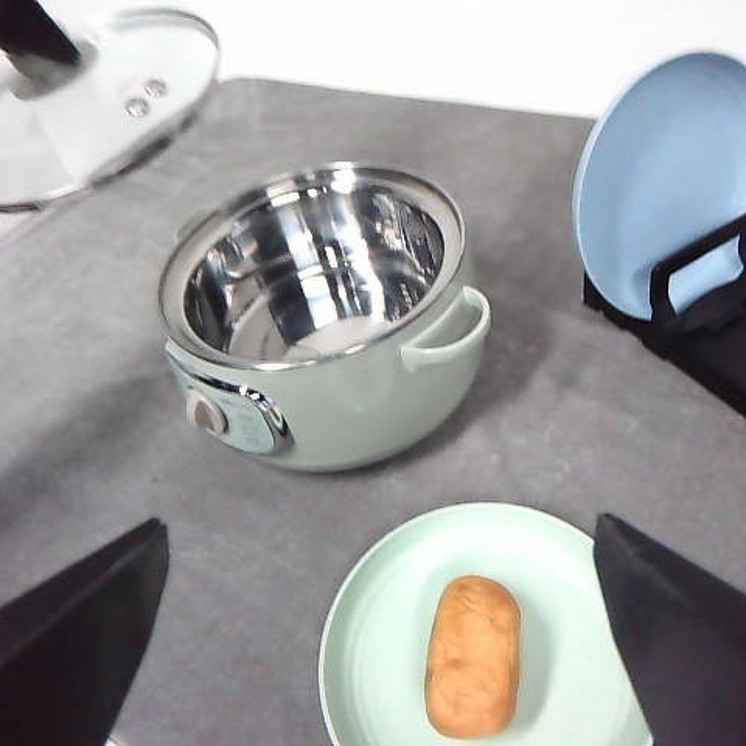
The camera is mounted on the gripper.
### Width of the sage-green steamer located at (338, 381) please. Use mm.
My estimate is 216 millimeters.

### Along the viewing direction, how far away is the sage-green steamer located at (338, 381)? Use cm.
Approximately 46.2 centimeters.

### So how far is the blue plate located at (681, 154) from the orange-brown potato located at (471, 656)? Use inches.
Somewhere around 16.3 inches.

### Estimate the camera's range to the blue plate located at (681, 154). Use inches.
It's about 21.9 inches away.

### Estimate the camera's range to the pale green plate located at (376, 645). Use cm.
Depth: 44.7 centimeters.

